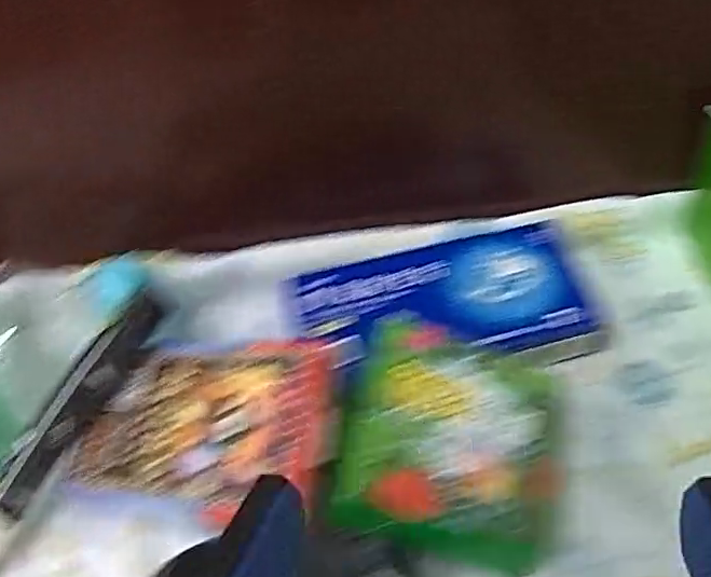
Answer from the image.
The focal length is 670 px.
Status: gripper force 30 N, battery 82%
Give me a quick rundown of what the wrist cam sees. Several colorful packages lie on a pale patterned cloth, with a dark brown surface behind them. The image is motion-blurred, so the printing on the packs is hard to read. Dark gripper tips poke in along the bottom edge.
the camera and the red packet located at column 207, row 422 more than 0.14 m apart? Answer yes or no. Yes
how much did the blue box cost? I can't tell its price from the photo.
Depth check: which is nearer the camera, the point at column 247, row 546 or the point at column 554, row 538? The point at column 247, row 546
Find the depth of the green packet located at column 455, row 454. 0.166 m
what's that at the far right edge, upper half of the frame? It's a bright green object, mostly cut off by the frame, so I can't say what it is.
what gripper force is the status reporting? It's reporting a gripper force of 30 N.
